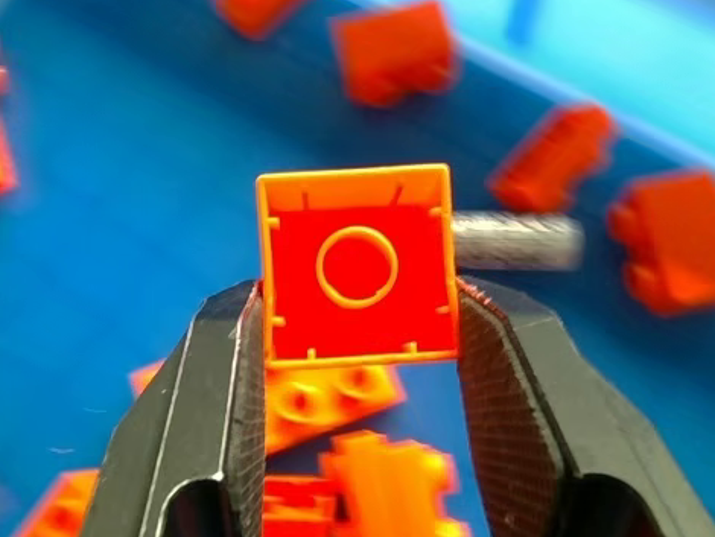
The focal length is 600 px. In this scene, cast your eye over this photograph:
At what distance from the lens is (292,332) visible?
9.9 centimetres

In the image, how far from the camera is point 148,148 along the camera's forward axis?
181 millimetres

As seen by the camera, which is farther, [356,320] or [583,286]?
[583,286]

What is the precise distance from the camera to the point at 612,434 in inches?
2.51

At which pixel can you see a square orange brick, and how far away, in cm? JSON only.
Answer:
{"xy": [358, 265], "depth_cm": 10.0}

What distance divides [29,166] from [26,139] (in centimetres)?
1.0

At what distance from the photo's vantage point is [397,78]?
172 mm

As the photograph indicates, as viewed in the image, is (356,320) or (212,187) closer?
(356,320)

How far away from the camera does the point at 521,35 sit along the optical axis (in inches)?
6.93

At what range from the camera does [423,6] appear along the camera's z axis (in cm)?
16.9

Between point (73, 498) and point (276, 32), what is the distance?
145 millimetres

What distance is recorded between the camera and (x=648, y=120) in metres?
0.168

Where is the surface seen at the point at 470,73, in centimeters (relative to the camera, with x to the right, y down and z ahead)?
(3.3, -5.7, 17.6)

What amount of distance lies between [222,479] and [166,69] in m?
0.162

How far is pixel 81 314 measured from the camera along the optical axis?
169 millimetres

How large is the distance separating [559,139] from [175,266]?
0.111 metres

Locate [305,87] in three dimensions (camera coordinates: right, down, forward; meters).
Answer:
(-0.016, -0.055, 0.181)

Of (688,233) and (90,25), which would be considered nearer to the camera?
(688,233)
